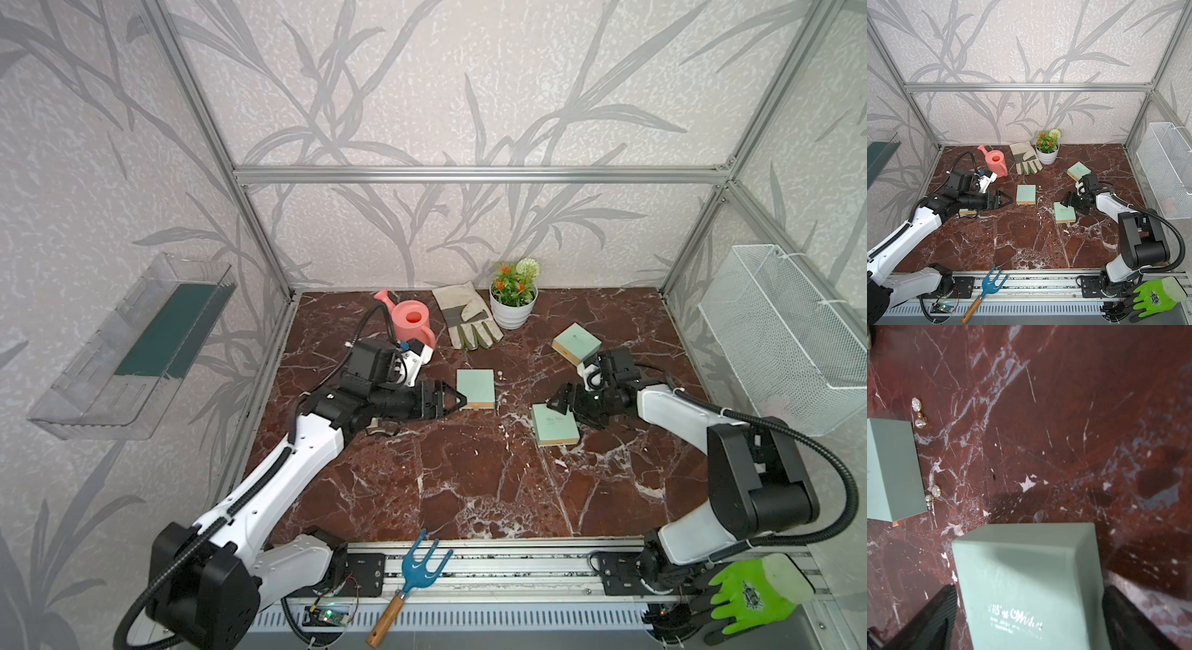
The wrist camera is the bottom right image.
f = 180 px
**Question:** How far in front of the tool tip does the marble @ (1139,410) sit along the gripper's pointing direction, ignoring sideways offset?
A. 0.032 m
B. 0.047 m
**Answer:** A

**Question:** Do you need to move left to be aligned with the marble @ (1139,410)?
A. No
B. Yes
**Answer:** A

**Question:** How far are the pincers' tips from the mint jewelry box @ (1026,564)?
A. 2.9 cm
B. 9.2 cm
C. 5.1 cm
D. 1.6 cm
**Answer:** D

